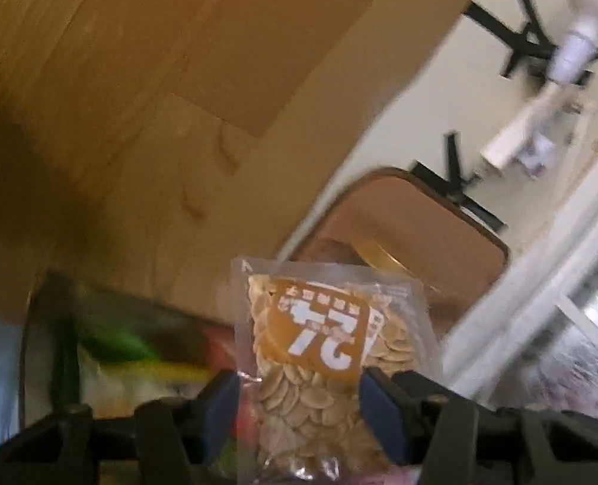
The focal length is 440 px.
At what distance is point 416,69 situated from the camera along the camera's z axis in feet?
1.19

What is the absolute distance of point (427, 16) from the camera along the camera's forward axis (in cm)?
33.0

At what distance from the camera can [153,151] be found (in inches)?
12.27

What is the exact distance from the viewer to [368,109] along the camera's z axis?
1.210 feet

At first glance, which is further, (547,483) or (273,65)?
(273,65)

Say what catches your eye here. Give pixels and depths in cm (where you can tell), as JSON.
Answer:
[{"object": "gold lid", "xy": [377, 256], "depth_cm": 36.8}, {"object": "brown bin", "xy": [421, 224], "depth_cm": 46.1}, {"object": "brown label", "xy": [326, 343]}]

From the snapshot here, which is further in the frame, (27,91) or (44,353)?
(27,91)

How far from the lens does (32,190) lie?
279mm

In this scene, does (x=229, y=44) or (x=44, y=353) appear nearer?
(x=44, y=353)

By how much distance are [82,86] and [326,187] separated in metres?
0.23

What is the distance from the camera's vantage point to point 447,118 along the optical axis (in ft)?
1.36

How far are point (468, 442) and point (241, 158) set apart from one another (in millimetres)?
303

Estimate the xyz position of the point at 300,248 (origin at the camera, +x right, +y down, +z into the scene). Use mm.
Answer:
(1, 6, 422)

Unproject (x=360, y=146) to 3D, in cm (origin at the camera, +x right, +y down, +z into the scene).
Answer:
(5.5, -8.8, 39.3)

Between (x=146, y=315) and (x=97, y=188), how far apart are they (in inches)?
4.63

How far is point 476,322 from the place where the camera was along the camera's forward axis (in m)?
0.66

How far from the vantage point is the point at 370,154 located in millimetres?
402

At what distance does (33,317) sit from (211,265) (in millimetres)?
220
